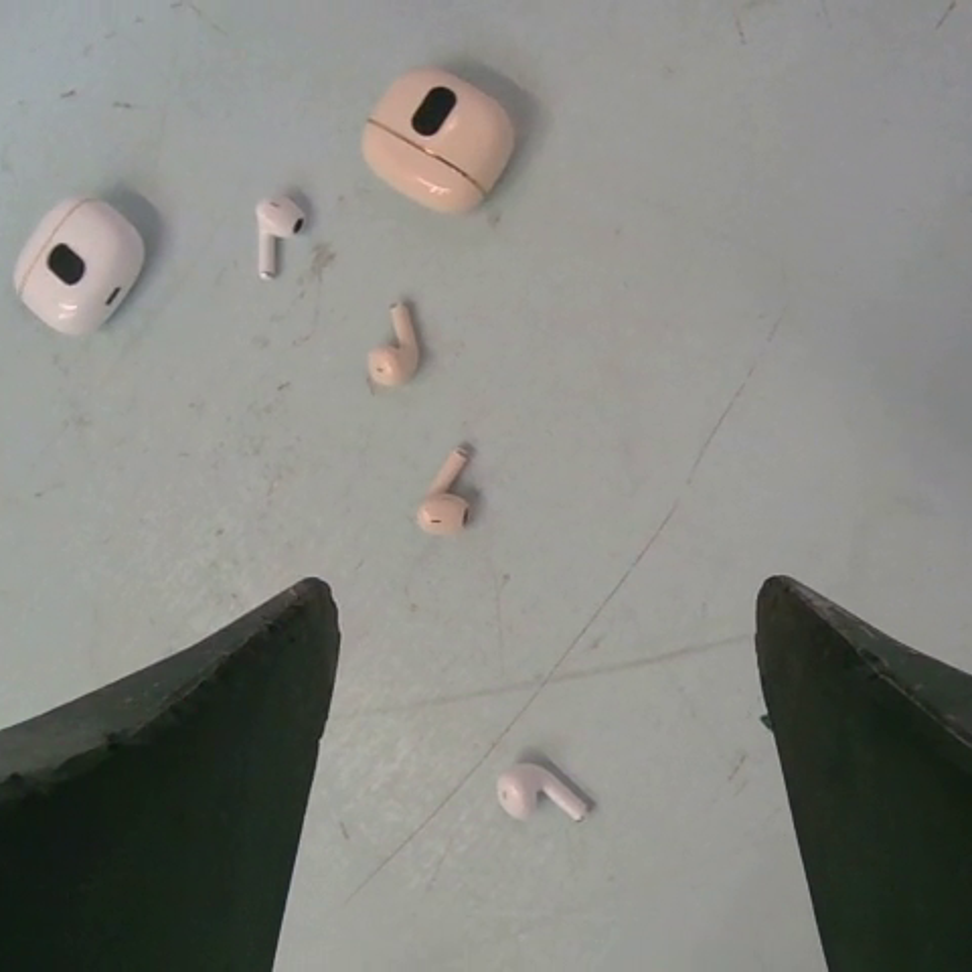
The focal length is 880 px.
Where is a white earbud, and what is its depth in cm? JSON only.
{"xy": [529, 780], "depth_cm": 29.4}
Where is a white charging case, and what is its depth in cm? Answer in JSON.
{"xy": [82, 254], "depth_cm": 34.1}
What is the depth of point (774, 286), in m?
0.294
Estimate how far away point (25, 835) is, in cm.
6.3
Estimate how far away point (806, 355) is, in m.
0.289
